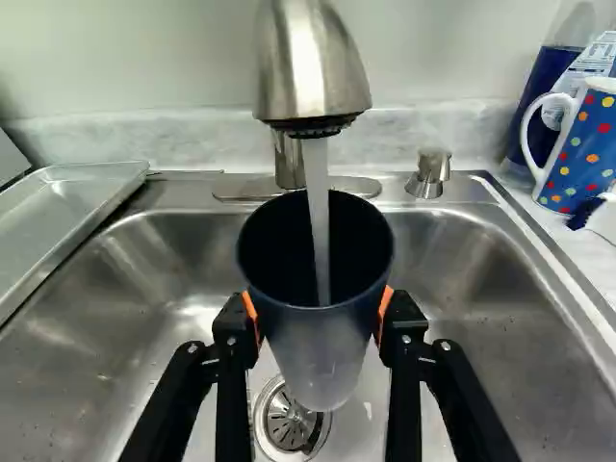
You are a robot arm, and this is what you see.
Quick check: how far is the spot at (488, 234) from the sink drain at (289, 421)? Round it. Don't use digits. fifteen inches
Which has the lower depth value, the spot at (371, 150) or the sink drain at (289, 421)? the sink drain at (289, 421)
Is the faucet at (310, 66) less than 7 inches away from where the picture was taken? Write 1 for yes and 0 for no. 1
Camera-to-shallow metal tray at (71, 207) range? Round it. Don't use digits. fourteen inches
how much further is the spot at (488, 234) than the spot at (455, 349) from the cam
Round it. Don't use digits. seven inches
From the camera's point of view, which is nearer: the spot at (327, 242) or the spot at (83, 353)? the spot at (327, 242)
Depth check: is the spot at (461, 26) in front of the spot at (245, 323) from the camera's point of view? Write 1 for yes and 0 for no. 0
